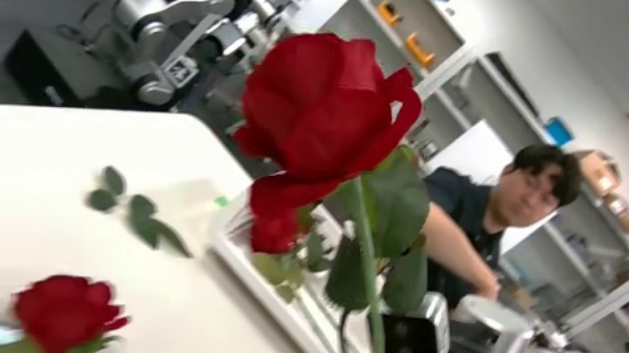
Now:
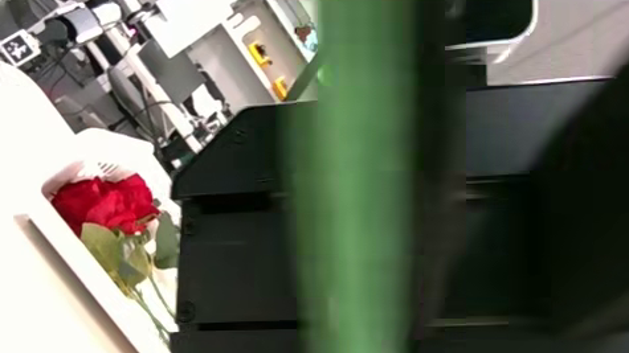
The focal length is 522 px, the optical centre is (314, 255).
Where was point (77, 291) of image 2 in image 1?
[253, 302]
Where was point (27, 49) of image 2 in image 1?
[187, 71]
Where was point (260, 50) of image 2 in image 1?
[389, 9]
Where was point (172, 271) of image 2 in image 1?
[320, 271]
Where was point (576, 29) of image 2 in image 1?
out of view
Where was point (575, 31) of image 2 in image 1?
out of view
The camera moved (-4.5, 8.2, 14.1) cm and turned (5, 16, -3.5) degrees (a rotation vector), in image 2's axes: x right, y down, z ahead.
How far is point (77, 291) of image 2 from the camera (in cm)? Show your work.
In image 1: (253, 302)
Lens distortion: small
Without the rotation = (253, 302) rotated by (-5, -16, 3.5) degrees = (90, 345)
Disparity in y = 345 − 291 = 54 px
Pixels from centre = 345 − 255 = 90 px
Depth = (focal length × move down − pixels from centre × move ahead) ÷ disparity = (522 × 8.2 − 90 × 14.1) ÷ 54 = (4280.4 − 1269) ÷ 54 = 3011.4 ÷ 54 = 55.8 cm
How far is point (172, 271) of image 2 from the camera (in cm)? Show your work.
In image 1: (320, 271)
Lens distortion: small
Without the rotation = (320, 271) rotated by (-5, -16, 3.5) degrees = (168, 314)
Disparity in y = 314 − 271 = 43 px
Pixels from centre = 314 − 255 = 59 px
Depth = (focal length × move down − pixels from centre × move ahead) ÷ disparity = (522 × 8.2 − 59 × 14.1) ÷ 43 = (4280.4 − 831.9) ÷ 43 = 3448.5 ÷ 43 = 80.2 cm
